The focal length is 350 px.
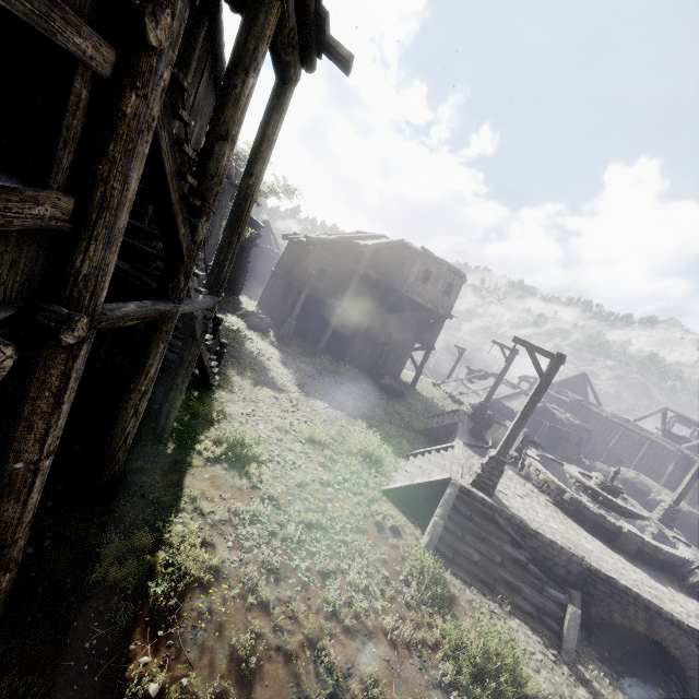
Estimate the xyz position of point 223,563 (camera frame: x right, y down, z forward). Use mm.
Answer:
(-2207, 3735, 6113)

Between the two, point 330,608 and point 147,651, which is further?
point 330,608

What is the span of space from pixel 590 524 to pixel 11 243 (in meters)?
16.0

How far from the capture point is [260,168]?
7480mm

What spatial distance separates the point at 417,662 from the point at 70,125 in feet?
28.9

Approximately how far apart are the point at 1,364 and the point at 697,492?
1729 inches

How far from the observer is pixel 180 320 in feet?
24.5

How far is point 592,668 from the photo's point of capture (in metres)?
8.01

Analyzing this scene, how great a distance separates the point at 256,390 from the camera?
13.8 m

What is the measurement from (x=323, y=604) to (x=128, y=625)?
310 centimetres

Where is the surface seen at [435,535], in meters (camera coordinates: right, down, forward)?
(2.32, 5.03, 9.44)

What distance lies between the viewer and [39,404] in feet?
11.7

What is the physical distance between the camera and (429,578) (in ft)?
26.7

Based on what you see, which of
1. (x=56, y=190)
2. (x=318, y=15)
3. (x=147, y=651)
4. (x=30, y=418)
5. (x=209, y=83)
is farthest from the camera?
(x=209, y=83)

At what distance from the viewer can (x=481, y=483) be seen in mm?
10805

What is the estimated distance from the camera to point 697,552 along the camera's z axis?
52.0 feet

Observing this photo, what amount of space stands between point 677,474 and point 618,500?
28215mm

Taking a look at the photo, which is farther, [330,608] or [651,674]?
[651,674]

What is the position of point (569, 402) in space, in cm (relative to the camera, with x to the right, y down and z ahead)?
(2446, 589, 3884)

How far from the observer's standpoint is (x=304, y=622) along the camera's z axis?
5867mm

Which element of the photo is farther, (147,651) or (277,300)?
(277,300)

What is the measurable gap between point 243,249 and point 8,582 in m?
27.6

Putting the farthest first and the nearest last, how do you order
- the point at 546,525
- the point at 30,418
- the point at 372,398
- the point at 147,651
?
the point at 372,398 → the point at 546,525 → the point at 147,651 → the point at 30,418
